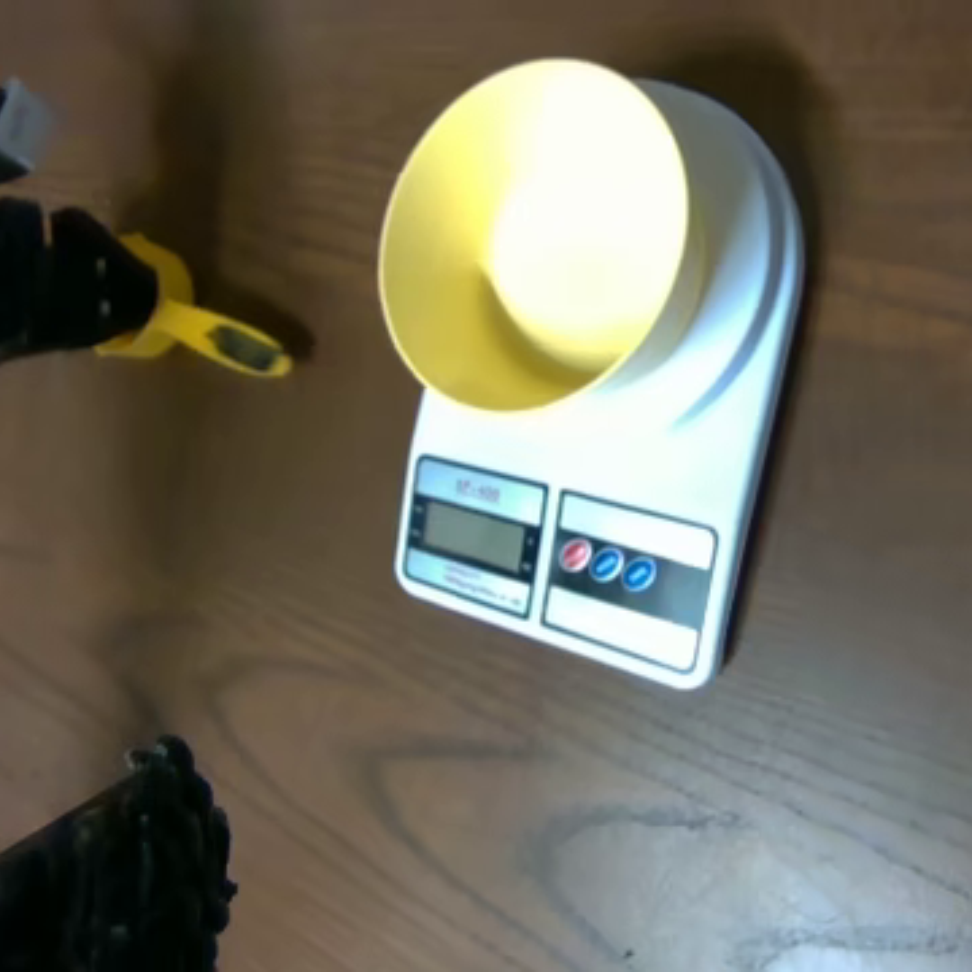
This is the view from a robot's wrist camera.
How much do the fingers need to go left or right to get in line with the pale-yellow bowl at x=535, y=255, in cm? Number only. Use signs: + is right.
=> -3.4
How much do the fingers need to go left or right to get in line with the small display, in cm? Number only. Positive means right.
=> -6.8
How much do the fingers need to go left or right to get in line with the white scale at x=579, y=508, in cm? Number only. Positive means right.
=> -1.8
in the cam frame, jaws up or down toward the pale-yellow bowl
=> up
